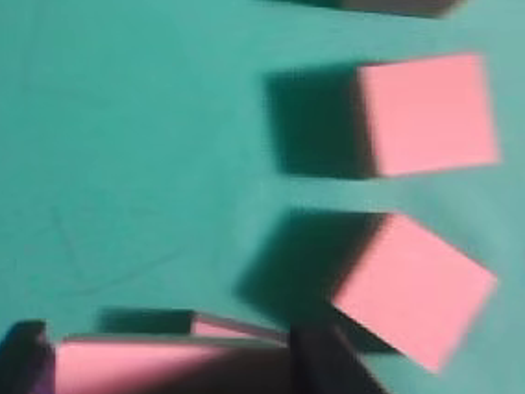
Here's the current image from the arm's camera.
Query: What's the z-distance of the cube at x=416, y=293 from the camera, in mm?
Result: It's 238 millimetres away.
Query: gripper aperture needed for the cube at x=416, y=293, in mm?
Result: That'd be about 32 millimetres.
